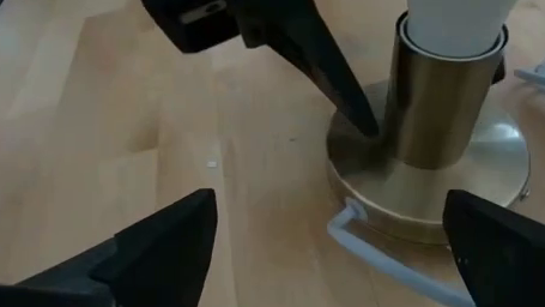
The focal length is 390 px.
Comparing point (225, 295) with point (425, 25), the nearer to the camera is point (425, 25).
From where the picture was taken, point (205, 17) is about 18 centimetres away.
From the viewpoint of this photo, point (101, 1) is 42 centimetres away.
Looking at point (88, 212) and point (86, 16), the camera sits closer to point (88, 212).
The estimated distance from point (344, 185) to point (425, 25) is 9 centimetres.
The camera is separated from point (344, 185) by 20 centimetres.
As the crow flies, point (225, 295) to point (88, 212) is 11 centimetres.
